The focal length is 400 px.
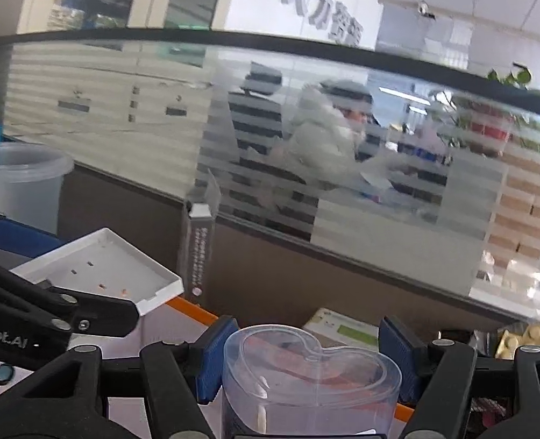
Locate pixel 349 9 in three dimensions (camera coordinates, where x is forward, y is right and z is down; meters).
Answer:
(3.521, 0.742, -2.071)

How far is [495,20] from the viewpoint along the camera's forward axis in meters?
3.68

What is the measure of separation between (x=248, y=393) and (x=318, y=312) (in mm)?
336

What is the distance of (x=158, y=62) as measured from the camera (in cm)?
49.5

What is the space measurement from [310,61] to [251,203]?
0.17 meters

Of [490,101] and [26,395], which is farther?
[490,101]

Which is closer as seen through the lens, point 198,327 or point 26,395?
point 26,395

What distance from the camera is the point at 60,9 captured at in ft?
2.64

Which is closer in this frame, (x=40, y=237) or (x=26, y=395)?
(x=26, y=395)

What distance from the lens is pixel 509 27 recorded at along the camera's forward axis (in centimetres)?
369.9

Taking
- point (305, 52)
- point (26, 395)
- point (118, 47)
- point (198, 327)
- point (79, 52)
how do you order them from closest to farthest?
point (26, 395) → point (198, 327) → point (305, 52) → point (118, 47) → point (79, 52)

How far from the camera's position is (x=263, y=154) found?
448mm

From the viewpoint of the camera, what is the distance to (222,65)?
45.2 cm

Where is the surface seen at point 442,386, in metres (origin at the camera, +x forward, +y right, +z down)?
(0.070, 0.034, 0.034)

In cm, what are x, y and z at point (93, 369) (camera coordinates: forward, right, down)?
(7.8, -3.9, 3.3)

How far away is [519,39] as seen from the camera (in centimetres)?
376.3

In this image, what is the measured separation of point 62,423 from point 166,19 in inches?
51.77

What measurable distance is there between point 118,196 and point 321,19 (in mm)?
3080

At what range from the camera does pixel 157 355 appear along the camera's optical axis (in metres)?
0.09

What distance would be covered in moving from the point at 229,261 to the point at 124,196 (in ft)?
0.63

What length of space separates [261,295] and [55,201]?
0.28m

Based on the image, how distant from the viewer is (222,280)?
1.611ft

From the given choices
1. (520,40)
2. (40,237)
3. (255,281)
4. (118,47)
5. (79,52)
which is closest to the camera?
(40,237)
